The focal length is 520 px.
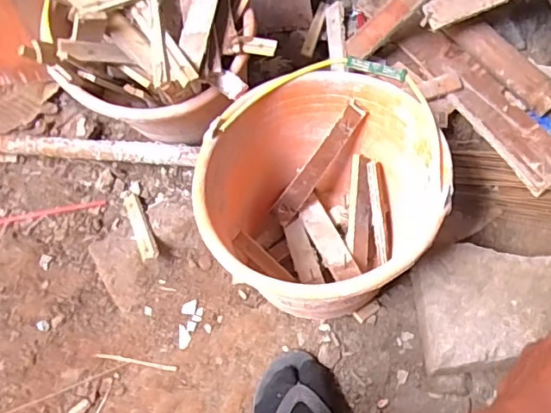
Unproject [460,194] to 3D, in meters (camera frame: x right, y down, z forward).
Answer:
(0.300, -0.020, 0.810)

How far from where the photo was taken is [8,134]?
3.008 ft

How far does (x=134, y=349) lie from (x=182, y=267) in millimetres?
131

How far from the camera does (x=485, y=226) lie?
0.789m

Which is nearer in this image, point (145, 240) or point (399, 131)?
point (399, 131)

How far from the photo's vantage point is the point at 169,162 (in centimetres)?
87.4

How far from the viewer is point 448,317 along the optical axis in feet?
2.119

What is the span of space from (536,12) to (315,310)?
75.4cm

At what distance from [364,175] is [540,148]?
31.3cm

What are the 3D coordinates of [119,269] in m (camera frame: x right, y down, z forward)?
(-0.230, 0.093, 0.801)

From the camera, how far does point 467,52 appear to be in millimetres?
904

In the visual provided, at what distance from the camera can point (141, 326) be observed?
778 mm

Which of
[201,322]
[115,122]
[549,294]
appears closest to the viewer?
[549,294]

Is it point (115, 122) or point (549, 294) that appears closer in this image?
point (549, 294)

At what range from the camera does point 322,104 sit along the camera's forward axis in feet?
2.340

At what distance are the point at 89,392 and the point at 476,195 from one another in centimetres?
64.3

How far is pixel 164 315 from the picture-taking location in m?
0.774

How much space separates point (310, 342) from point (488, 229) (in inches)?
12.96

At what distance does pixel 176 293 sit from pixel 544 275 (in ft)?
1.686

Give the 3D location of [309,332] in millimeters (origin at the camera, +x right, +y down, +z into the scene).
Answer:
(51, 178, 740)

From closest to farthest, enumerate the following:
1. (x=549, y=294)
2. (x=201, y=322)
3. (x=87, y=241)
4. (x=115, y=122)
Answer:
(x=549, y=294)
(x=201, y=322)
(x=87, y=241)
(x=115, y=122)

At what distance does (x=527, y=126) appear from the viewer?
2.675 ft
